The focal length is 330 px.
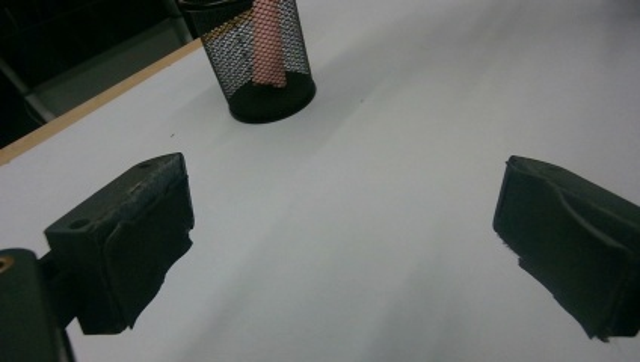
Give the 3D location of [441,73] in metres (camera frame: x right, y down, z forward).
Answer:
(0.108, -0.096, 0.289)

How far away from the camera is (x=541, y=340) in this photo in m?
0.128

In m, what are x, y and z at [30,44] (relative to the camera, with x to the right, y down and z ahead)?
(-1.187, -0.562, 1.337)

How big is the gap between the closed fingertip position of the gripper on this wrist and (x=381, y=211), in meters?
0.084

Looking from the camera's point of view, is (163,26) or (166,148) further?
(163,26)

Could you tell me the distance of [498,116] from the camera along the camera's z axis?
232 mm

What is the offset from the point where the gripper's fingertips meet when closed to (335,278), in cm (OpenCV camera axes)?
(-0.2, 4.7, 5.3)

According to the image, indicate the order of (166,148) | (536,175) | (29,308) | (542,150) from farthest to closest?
(166,148) → (542,150) → (536,175) → (29,308)

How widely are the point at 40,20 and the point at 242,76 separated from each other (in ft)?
5.435

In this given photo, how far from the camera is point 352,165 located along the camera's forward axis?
0.731 feet

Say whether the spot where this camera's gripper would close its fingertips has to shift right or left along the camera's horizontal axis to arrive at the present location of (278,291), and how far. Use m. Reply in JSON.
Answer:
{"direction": "left", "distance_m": 0.031}

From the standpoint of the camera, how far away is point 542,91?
0.244m

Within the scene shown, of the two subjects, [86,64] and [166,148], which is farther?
[86,64]

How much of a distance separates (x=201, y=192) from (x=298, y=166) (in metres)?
0.071

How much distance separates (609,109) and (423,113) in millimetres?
119

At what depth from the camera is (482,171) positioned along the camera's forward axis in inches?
7.78

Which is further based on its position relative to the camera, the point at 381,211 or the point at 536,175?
the point at 381,211

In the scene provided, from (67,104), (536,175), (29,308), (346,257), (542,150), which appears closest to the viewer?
(29,308)

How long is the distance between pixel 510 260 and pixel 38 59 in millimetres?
1829

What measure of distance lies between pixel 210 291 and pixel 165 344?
0.031 meters

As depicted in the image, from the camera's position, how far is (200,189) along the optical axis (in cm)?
23.5

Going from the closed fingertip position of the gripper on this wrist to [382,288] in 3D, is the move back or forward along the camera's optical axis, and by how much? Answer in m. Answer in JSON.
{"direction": "forward", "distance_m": 0.044}

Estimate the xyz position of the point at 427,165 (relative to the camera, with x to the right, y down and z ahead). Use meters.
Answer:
(0.069, -0.010, 0.210)

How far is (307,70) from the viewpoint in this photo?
27.7cm

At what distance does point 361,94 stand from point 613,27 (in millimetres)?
236

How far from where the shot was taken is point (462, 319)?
0.139 meters

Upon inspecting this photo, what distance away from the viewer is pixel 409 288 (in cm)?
15.3
